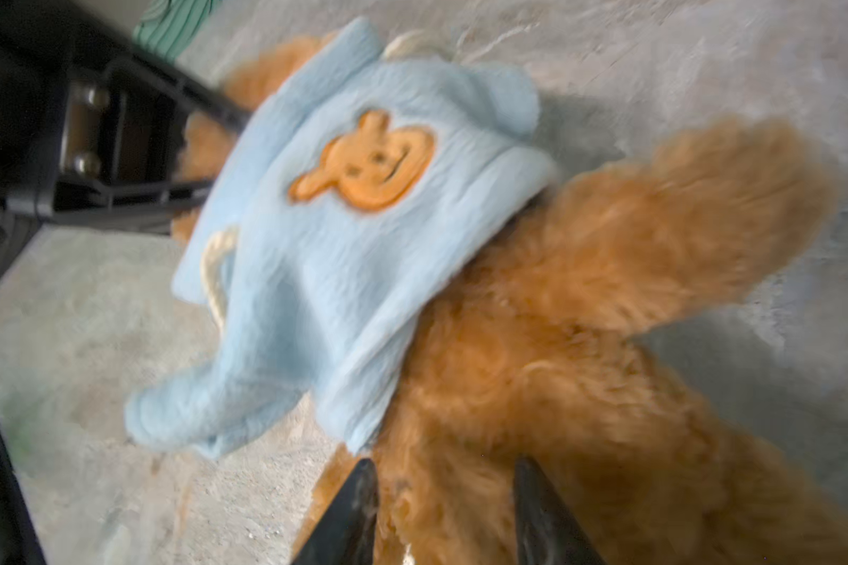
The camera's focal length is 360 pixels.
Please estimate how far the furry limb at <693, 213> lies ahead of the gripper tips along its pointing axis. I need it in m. roughly 0.022 m
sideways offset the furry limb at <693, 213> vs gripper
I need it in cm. right 6.2 cm
